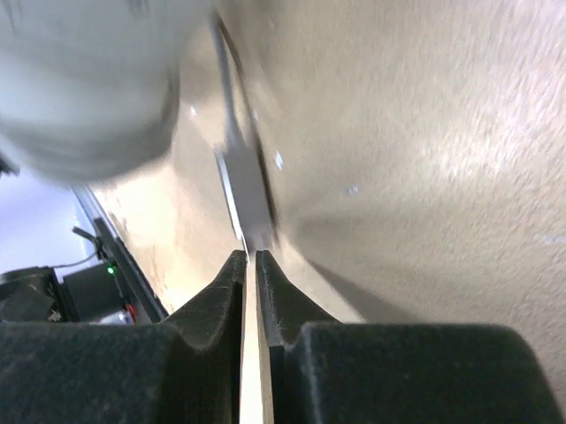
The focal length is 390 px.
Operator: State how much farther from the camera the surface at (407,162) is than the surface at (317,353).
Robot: The gap is 7.1 centimetres.
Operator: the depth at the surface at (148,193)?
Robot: I'd estimate 30.0 centimetres.
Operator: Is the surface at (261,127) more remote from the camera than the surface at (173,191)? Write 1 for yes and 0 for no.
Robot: 0
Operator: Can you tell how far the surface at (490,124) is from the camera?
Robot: 8.6 centimetres from the camera.
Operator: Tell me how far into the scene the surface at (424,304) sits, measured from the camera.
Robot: The camera is 11.4 centimetres from the surface at (424,304).
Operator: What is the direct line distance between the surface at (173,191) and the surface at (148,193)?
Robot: It's about 6.0 centimetres.
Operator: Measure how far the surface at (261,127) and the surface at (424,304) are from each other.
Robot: It's about 8.7 centimetres.
